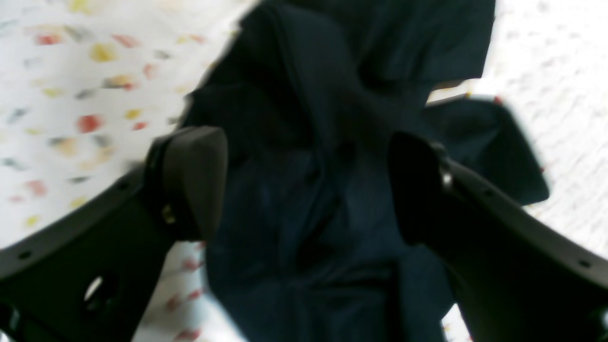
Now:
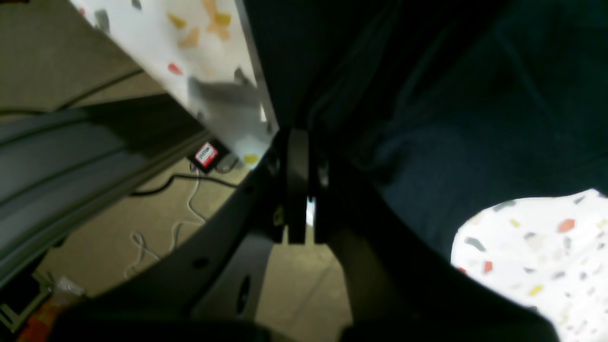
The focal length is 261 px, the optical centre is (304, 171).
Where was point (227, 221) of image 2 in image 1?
on the gripper
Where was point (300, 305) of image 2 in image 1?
out of view
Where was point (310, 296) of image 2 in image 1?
out of view
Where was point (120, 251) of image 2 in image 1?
out of view
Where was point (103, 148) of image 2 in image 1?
out of view
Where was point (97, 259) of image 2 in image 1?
out of view
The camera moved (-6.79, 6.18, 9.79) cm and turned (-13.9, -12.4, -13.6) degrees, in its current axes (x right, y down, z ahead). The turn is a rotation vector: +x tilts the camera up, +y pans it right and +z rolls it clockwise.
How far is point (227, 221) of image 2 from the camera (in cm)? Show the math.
In image 1: it moves with the camera, so can't triangulate
Depth ~ 6.8 cm
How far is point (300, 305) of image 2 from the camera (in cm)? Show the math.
In image 1: out of view, so can't triangulate
Depth ~ 123.7 cm
